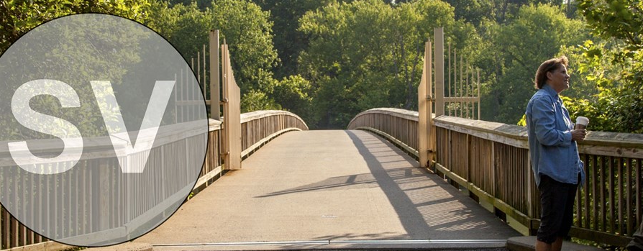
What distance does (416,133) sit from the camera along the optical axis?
18.5 m

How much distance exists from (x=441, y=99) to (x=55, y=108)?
617 cm

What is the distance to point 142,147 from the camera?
8.71 m

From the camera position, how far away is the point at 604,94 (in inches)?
467

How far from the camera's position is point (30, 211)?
22.4 feet

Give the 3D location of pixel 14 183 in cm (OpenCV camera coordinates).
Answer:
(-226, 43, 664)

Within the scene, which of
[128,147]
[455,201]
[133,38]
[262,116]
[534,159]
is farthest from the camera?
[262,116]

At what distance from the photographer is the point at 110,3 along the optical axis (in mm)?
11746

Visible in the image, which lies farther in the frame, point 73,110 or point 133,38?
point 133,38

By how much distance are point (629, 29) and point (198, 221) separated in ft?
20.2

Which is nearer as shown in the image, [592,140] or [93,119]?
[592,140]

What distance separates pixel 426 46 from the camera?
15717 millimetres

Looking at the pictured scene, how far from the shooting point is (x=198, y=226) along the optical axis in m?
9.43

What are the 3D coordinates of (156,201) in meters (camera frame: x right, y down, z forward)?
(-1.74, 0.80, 9.52)

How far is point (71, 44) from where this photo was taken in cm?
1120

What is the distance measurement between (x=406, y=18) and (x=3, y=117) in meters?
67.5

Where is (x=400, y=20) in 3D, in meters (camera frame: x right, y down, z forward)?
(6.55, -8.73, 75.90)

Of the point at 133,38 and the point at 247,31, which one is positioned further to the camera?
the point at 247,31

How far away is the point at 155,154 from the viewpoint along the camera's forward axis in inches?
368

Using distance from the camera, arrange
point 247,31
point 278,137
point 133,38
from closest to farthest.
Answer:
1. point 133,38
2. point 278,137
3. point 247,31

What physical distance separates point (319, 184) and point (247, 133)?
6.50 meters

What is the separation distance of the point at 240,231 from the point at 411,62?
6762 centimetres

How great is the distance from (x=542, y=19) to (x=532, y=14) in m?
0.94
